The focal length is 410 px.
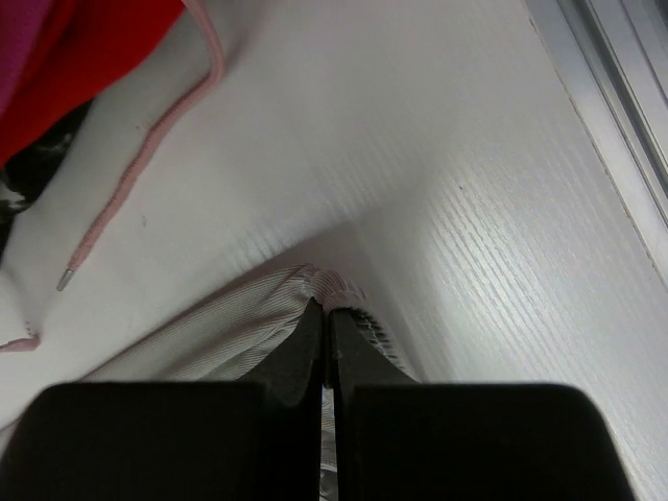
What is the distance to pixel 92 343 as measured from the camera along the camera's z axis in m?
0.220

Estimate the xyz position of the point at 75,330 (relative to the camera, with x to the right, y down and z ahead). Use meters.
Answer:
(-0.139, 0.043, 0.219)

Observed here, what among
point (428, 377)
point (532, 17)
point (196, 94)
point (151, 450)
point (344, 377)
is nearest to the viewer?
point (151, 450)

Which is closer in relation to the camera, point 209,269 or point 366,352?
point 366,352

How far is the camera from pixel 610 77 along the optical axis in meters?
0.160

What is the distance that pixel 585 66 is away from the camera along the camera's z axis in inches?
6.12

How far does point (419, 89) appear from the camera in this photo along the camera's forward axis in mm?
157

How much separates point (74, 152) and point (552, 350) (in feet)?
0.772

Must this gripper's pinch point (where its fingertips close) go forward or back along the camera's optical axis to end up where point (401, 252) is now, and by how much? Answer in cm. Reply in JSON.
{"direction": "forward", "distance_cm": 2.8}

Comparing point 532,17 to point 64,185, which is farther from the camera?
point 64,185

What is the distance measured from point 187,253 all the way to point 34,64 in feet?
0.335

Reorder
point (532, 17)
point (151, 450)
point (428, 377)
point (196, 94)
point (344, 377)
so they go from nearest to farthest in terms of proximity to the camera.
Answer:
point (151, 450), point (344, 377), point (532, 17), point (196, 94), point (428, 377)

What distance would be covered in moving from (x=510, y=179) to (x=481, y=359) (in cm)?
8.2

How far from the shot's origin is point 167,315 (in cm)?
20.6

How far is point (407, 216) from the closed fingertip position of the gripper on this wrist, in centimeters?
5.4

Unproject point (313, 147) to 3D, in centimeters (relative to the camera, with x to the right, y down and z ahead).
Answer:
(-0.8, -4.3, 17.0)

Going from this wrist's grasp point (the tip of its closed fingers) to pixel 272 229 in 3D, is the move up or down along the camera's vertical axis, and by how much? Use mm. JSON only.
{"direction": "up", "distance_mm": 31}

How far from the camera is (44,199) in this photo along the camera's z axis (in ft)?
0.651

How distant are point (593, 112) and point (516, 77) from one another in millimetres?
35

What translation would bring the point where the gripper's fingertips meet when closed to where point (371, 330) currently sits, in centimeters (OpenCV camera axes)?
(1.8, 1.3, 2.5)

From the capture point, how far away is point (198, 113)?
17.4 cm

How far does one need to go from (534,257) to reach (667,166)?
0.067m

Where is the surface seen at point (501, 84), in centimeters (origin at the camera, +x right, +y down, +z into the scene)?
(6.3, -6.3, 15.2)

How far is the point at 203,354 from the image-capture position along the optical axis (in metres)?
0.179

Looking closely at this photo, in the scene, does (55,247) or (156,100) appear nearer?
(156,100)

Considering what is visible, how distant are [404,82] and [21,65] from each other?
121mm

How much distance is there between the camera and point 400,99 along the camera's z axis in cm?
15.9
